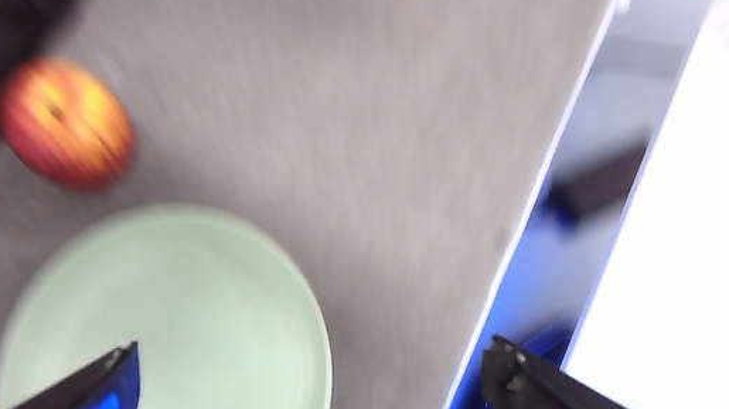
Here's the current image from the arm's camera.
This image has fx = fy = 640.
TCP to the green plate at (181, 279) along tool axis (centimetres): 25.8
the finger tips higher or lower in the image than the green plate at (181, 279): lower
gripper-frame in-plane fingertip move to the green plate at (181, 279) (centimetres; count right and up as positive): (-8.4, -10.1)
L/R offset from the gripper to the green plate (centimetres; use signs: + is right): -8.4
